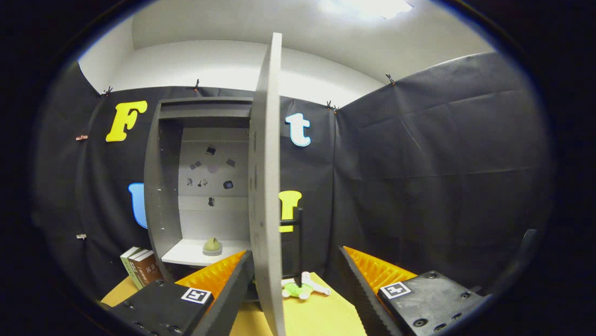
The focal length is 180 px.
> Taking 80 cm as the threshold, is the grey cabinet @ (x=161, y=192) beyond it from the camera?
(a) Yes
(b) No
b
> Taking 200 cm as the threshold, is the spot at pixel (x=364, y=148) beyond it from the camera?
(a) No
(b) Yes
a
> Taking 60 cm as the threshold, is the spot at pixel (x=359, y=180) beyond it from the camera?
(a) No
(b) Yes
b
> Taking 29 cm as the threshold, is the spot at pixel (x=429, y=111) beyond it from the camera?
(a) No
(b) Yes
b
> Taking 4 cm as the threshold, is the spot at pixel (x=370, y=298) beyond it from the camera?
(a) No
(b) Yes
b
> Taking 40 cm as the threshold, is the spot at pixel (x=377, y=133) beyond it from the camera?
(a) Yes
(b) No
a
